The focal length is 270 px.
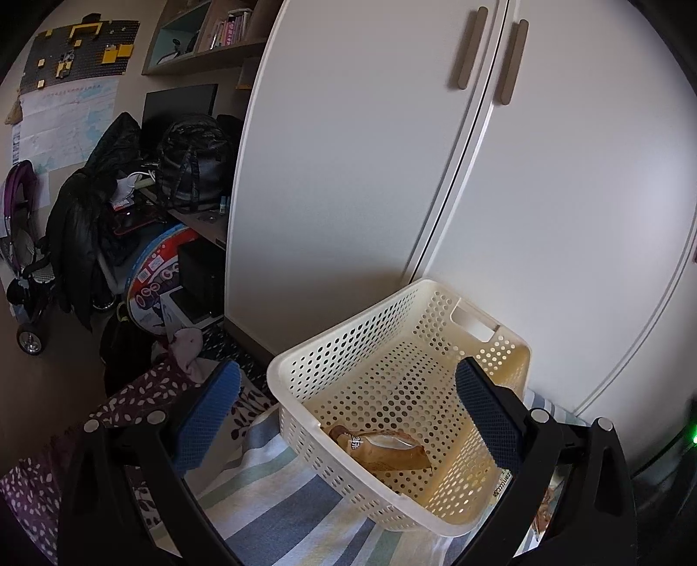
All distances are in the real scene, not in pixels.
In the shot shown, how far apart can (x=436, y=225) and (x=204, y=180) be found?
709 mm

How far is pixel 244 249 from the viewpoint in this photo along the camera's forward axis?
1.945 feet

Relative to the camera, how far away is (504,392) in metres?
0.075

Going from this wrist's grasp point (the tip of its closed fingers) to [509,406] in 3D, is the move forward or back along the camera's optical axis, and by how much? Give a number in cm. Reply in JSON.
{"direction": "back", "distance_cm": 6.2}

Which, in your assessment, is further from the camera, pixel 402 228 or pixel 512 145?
pixel 402 228

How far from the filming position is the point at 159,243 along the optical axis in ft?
2.412

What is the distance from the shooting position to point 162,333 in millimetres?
852

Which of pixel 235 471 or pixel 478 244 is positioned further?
pixel 478 244

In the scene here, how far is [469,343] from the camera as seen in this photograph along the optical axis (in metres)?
0.345

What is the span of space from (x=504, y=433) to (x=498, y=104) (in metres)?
0.382

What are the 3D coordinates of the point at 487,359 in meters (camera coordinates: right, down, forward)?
(0.201, 0.105, 0.331)

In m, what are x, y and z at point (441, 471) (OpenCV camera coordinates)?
(0.105, 0.203, 0.227)

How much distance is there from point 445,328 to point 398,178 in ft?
0.754

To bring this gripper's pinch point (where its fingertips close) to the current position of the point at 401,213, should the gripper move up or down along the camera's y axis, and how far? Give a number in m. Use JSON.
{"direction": "up", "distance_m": 0.143}

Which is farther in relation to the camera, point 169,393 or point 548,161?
point 169,393

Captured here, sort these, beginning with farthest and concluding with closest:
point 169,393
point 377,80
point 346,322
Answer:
point 169,393 → point 377,80 → point 346,322

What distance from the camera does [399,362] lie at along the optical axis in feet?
1.181

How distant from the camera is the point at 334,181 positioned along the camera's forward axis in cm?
42.1

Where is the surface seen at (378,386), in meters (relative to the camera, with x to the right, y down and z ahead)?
(0.041, 0.124, 0.312)

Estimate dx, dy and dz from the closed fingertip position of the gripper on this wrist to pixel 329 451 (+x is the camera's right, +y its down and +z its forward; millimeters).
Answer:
(-9, 65, 10)

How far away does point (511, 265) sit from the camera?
331 millimetres

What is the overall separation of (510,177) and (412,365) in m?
0.294

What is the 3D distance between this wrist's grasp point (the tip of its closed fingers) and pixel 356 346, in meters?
0.152

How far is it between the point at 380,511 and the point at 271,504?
0.084 m

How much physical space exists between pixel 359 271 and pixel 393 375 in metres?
0.194

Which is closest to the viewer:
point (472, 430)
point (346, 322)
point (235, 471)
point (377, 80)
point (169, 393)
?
point (235, 471)

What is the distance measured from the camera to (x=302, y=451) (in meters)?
0.202
